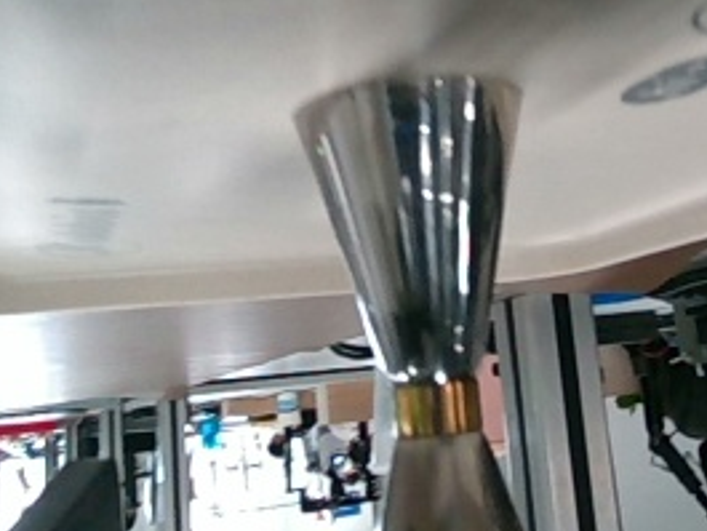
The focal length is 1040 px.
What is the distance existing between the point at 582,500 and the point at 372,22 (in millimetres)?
408

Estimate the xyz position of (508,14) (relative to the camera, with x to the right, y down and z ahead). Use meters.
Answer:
(0.021, -0.035, 0.140)

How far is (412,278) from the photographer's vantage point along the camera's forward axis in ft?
0.555

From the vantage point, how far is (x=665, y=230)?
1.052 ft

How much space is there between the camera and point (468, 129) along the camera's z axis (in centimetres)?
17.0

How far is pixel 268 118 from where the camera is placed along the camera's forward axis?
0.607ft

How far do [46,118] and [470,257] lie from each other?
7.2 centimetres

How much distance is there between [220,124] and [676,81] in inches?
3.23

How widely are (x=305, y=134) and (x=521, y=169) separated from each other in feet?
0.266

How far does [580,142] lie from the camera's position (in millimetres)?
224

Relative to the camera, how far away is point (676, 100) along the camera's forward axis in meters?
0.194

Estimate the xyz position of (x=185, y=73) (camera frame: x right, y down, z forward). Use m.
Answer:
(-0.025, -0.029, 0.155)

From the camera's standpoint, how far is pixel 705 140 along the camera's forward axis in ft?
0.754

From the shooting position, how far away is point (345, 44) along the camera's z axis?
0.481ft

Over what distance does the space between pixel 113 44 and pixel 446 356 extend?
7.0cm

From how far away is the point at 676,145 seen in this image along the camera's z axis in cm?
23.5

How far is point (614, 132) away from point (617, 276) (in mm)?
241

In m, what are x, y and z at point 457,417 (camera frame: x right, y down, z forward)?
(0.017, 0.024, 0.167)
